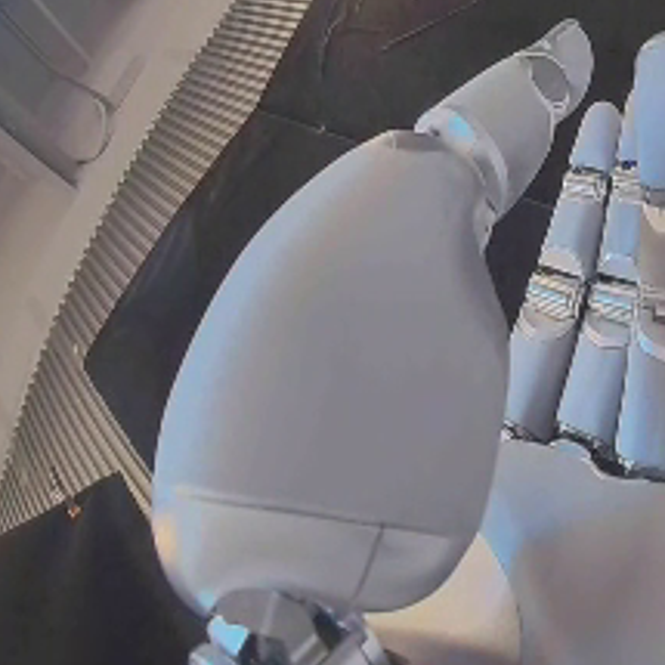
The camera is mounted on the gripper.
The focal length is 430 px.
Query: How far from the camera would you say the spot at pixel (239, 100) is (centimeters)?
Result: 129 cm
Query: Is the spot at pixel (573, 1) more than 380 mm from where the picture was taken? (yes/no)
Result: yes
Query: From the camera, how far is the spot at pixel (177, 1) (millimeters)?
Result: 1657 mm
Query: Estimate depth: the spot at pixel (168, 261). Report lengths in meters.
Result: 1.15 m
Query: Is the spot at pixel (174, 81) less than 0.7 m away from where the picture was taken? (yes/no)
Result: no
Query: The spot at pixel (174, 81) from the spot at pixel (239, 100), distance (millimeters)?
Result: 416 mm
